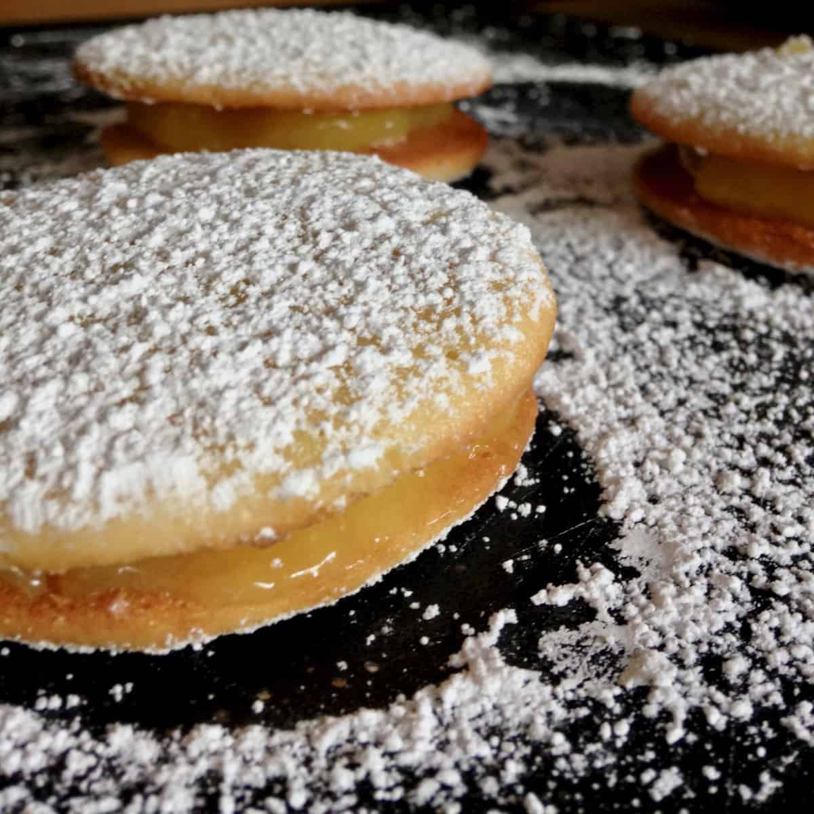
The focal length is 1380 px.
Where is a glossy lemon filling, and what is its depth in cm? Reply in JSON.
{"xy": [278, 127], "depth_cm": 19.6}
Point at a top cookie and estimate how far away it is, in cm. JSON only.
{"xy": [279, 61], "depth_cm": 19.8}
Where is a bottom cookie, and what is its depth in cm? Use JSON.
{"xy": [412, 151], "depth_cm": 20.4}
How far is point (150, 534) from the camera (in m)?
0.128
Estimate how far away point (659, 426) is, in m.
0.160
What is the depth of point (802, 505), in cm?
15.1
